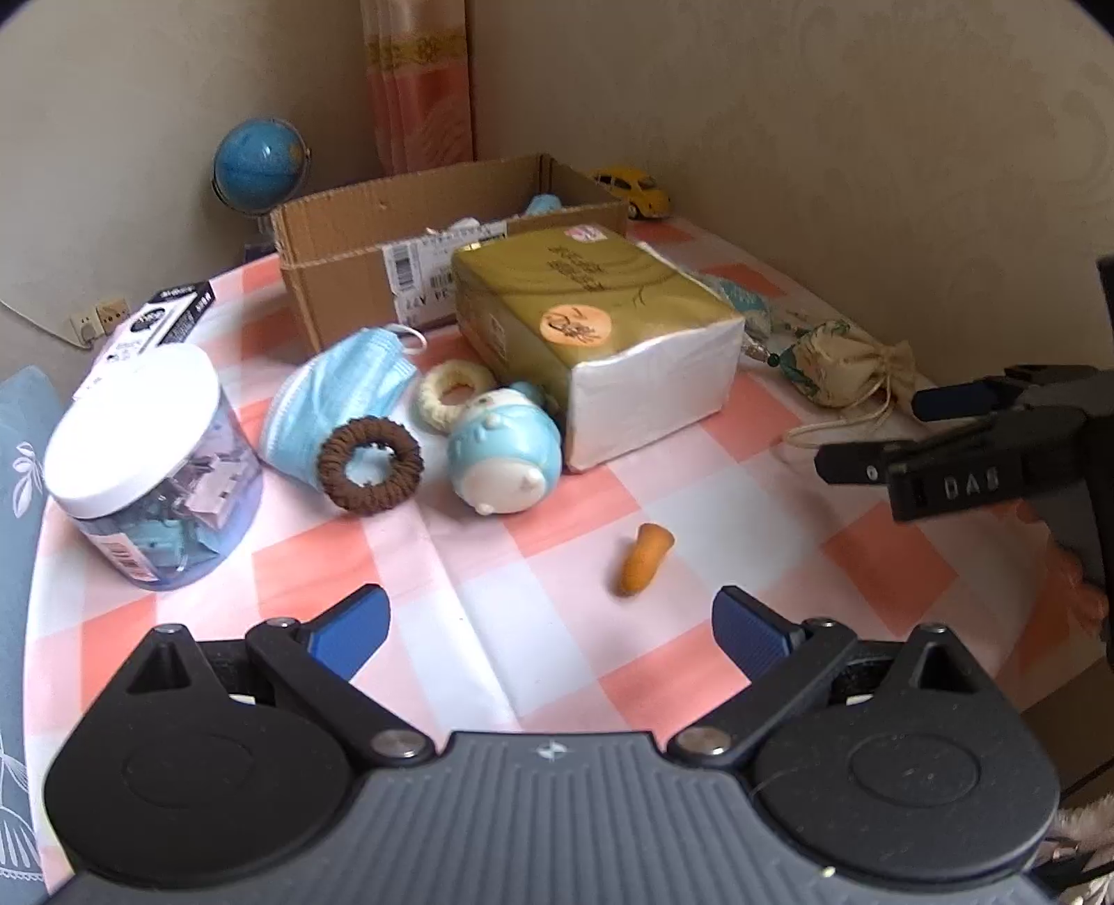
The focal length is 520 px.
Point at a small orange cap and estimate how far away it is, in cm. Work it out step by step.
Position in the image: (645, 551)
Edges: (620, 596), (662, 526)
Size in pixels = sqrt((662 - 620)**2 + (596 - 526)**2) = 82 px
Actual size ~ 3.1 cm
Depth = focal length * actual size / size in pixels = 520 * 3.1 / 82 = 19.7 cm
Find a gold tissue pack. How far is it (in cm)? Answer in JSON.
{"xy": [591, 313], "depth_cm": 21.3}
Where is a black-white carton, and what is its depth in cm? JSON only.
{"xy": [161, 326], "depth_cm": 31.2}
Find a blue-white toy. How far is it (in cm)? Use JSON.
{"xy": [505, 460], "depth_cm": 18.9}
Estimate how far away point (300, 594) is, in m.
0.191
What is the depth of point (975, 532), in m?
0.200
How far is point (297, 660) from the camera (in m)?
0.078
